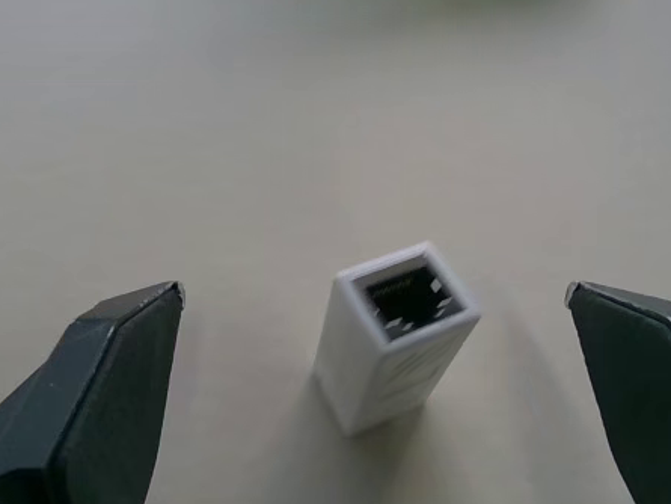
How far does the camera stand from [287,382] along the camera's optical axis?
0.12 m

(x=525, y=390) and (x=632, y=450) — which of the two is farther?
(x=525, y=390)

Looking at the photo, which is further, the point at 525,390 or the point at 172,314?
the point at 525,390

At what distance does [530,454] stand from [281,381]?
0.171ft

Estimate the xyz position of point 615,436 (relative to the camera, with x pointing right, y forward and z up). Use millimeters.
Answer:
(42, 87, -28)

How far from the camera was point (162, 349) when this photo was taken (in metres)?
0.09

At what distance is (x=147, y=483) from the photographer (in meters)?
0.08

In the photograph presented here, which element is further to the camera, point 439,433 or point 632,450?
point 439,433

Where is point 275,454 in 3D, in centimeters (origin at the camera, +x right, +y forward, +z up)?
(-1.2, 11.4, -3.9)

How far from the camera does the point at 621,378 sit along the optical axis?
0.282ft

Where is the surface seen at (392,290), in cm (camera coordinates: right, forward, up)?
(1.0, 10.9, -0.7)

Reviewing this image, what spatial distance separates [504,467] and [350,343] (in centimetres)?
4.1

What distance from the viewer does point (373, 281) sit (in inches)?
4.19

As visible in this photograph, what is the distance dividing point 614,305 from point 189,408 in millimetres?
79

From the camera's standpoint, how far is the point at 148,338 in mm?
84

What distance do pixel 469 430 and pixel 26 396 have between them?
8.6 centimetres

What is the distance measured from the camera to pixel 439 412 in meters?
0.12

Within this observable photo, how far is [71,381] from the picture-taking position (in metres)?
0.07

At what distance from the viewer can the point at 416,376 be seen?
111 mm
